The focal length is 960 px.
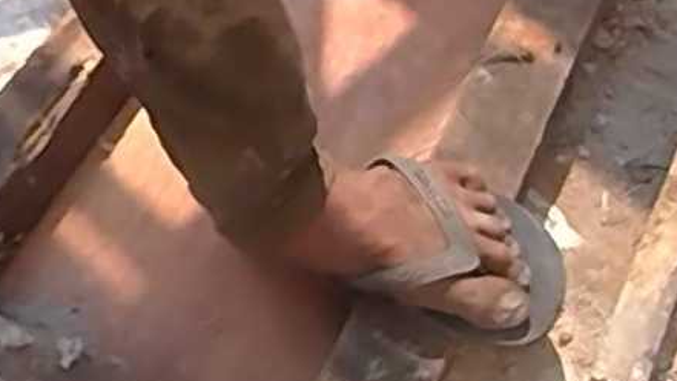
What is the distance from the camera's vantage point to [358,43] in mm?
850

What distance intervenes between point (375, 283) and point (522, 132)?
0.566 ft

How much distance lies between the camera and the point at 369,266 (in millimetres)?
621

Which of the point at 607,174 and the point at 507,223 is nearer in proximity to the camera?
the point at 507,223

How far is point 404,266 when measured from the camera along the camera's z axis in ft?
2.012

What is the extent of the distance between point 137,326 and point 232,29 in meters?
0.293

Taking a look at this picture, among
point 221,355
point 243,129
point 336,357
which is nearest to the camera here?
point 243,129

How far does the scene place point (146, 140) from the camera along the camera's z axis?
816mm

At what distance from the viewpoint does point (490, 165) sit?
69.4 cm

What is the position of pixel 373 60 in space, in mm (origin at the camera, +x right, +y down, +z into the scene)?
(31, -113, 838)

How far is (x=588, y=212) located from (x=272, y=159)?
11.34 inches

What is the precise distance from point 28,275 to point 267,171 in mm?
259

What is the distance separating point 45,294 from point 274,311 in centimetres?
17.3

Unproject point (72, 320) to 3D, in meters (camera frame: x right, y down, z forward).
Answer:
(-0.197, 0.097, 0.738)

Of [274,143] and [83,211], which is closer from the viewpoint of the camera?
[274,143]

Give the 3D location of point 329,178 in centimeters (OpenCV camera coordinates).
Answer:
(-0.6, -0.8, 64.5)

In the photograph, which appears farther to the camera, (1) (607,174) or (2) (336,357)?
(1) (607,174)

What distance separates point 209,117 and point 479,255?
7.66 inches

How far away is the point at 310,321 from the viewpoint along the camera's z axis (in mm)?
719

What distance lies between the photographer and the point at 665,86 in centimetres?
82.1

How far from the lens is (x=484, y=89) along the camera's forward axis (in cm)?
74.1

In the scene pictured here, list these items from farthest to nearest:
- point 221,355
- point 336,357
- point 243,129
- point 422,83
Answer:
point 422,83 > point 221,355 > point 336,357 > point 243,129

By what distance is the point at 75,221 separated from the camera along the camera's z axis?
772mm
